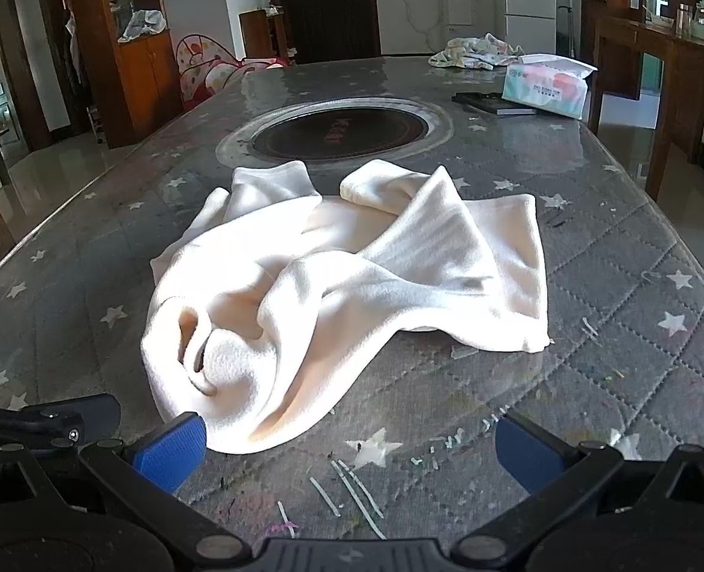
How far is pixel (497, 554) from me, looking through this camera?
around 5.2 cm
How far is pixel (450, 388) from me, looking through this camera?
around 22.1 cm
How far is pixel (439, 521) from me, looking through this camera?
around 16.5 cm
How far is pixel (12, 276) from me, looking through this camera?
around 37.2 cm
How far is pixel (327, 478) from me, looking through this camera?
around 18.7 cm
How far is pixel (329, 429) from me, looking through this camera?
around 20.8 cm
